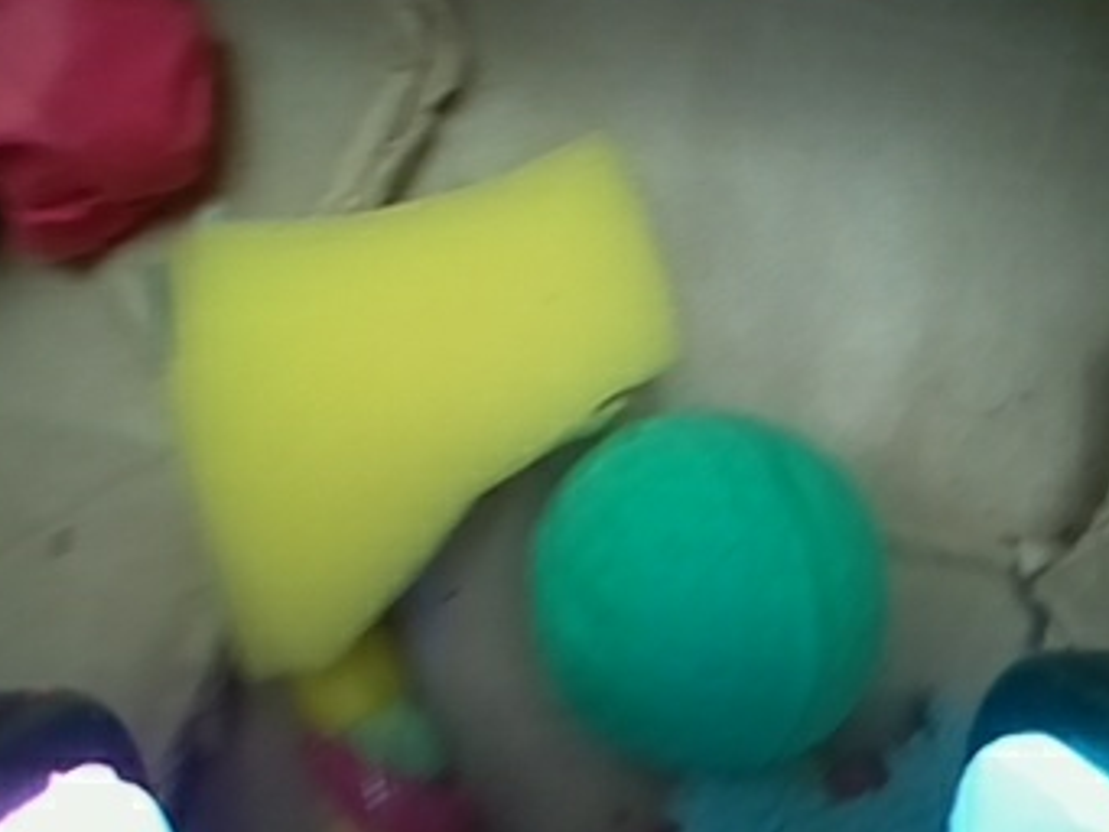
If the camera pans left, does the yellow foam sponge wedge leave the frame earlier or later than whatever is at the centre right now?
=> Later.
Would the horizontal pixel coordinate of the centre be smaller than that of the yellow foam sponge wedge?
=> No.
